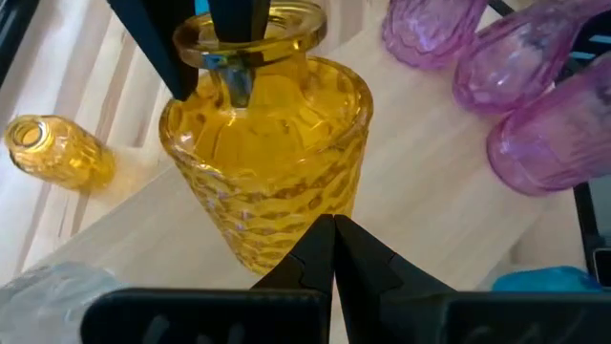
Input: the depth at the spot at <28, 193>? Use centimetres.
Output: Around 33.7 cm
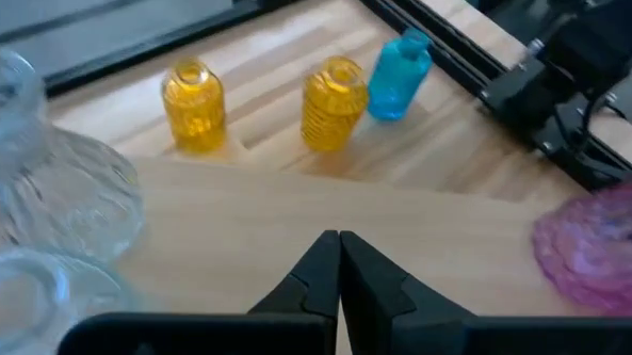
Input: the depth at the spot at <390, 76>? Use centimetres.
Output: Around 41.8 cm
